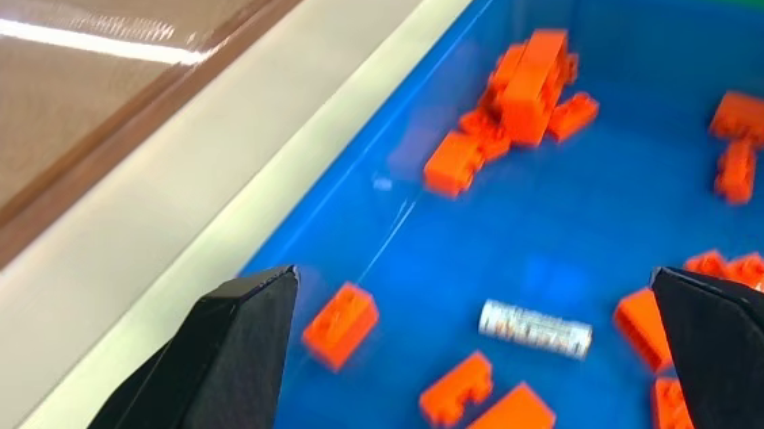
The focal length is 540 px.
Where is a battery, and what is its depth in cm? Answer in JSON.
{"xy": [507, 322], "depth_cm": 22.0}
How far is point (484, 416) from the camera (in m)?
0.196
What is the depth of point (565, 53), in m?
0.298
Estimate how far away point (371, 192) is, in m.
0.237
